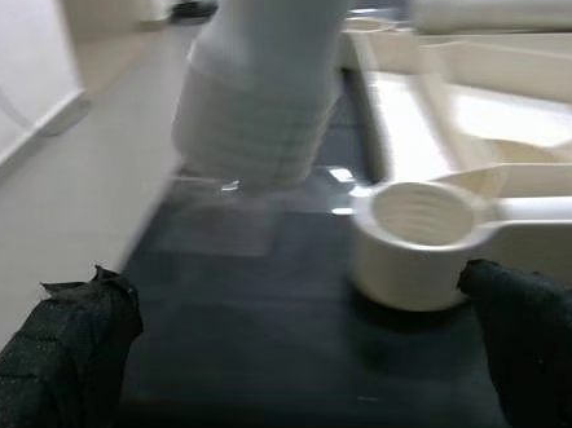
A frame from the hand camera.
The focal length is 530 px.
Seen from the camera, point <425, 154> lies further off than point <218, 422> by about 13 cm.
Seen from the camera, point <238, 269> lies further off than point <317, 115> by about 3 cm.
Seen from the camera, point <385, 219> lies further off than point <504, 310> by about 15 cm.
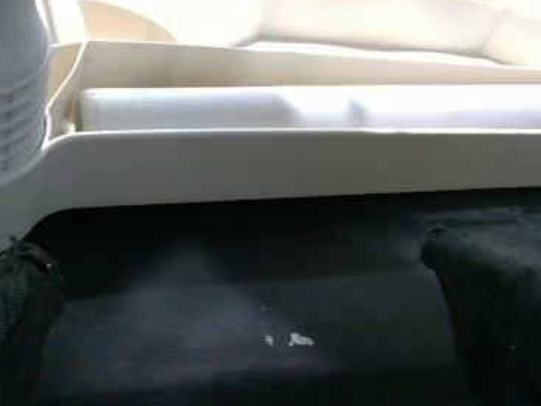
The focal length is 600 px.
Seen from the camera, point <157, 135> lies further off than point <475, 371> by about 6 cm.
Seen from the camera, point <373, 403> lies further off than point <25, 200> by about 3 cm.
